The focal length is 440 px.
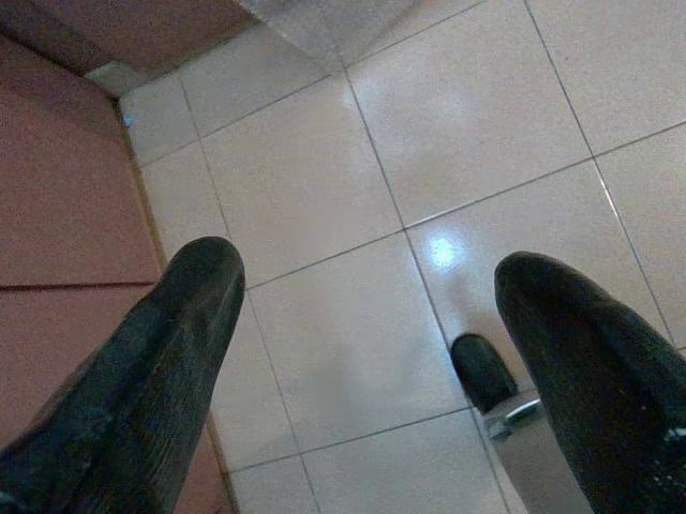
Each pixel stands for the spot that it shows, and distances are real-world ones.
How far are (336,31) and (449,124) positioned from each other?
0.794 ft

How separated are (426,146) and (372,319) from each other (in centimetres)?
29.2

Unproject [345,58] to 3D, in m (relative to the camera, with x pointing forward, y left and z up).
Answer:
(0.722, 0.001, 0.335)

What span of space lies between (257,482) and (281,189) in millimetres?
512

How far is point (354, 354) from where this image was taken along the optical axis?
70.4 cm

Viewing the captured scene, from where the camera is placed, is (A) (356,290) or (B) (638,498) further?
(A) (356,290)

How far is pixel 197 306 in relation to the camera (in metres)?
0.075

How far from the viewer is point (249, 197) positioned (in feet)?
2.513

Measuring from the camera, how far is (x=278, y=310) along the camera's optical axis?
0.743 m

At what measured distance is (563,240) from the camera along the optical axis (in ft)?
2.070

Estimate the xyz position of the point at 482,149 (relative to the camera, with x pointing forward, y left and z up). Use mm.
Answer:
(665, -211, 167)

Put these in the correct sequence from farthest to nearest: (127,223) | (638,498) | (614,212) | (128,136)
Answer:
(128,136)
(127,223)
(614,212)
(638,498)

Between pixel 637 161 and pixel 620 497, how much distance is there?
0.685 meters

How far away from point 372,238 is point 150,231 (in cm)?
41.2

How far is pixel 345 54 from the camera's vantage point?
722 millimetres

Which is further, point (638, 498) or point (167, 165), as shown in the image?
point (167, 165)

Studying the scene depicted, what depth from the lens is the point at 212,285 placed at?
0.274 feet

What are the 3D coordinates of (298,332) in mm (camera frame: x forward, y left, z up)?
(731, 81, -128)

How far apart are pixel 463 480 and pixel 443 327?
234mm

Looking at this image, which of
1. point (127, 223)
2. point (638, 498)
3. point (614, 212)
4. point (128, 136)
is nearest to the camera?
point (638, 498)

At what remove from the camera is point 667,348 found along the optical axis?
64mm

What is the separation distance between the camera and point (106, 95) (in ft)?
2.638

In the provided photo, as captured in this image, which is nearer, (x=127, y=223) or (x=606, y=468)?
(x=606, y=468)
